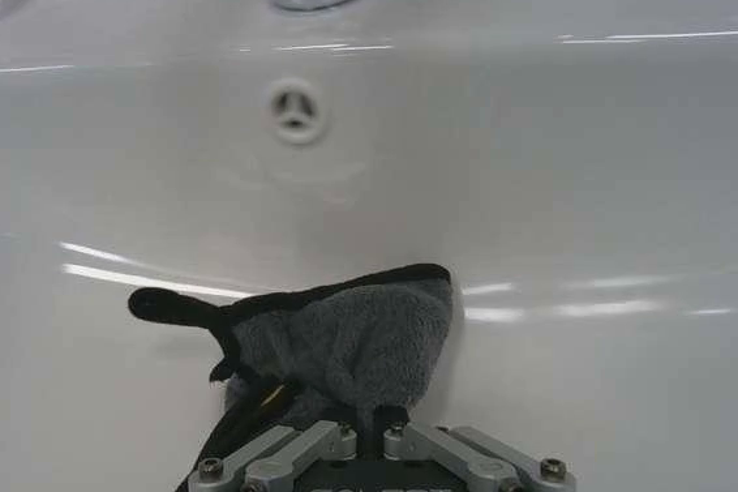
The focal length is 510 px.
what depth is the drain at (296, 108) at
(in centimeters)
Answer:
The camera is 22.5 centimeters from the drain at (296, 108).
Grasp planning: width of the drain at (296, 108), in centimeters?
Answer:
I'd estimate 2.6 centimeters.
